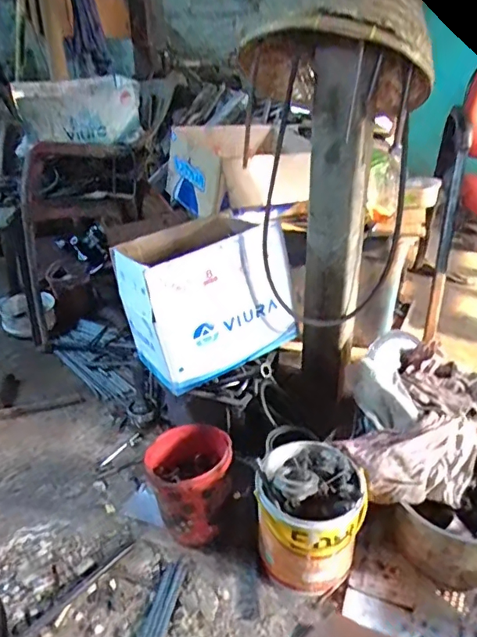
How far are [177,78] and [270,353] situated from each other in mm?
1569

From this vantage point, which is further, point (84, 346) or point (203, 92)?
point (203, 92)

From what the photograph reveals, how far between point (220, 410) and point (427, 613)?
0.53m

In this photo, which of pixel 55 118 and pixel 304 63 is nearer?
pixel 304 63

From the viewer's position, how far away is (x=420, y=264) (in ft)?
6.31

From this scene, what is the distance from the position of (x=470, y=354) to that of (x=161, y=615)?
1.10 metres

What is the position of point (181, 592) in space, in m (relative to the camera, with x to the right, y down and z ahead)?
(-0.098, 0.473, 0.862)

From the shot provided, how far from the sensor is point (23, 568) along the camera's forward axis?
36.04 inches

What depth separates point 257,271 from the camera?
104.3 cm

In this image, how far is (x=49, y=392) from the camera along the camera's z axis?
52.30 inches

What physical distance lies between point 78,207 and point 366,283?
2.666ft

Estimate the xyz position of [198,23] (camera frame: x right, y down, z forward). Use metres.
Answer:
(-0.192, -1.406, 2.378)

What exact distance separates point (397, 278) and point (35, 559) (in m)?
1.07

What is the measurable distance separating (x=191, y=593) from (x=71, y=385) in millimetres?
686

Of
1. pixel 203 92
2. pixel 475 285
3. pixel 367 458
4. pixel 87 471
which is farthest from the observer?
pixel 203 92

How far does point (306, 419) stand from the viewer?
4.093ft

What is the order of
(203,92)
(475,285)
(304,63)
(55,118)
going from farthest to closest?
(203,92) > (475,285) > (55,118) > (304,63)

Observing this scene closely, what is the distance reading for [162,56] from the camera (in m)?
2.33

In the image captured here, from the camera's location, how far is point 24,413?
4.168ft

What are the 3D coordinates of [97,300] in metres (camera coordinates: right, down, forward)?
(-0.451, -0.059, 1.595)

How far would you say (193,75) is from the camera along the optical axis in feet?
7.73

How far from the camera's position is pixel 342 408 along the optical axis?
1.22 m

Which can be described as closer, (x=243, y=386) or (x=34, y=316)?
(x=243, y=386)
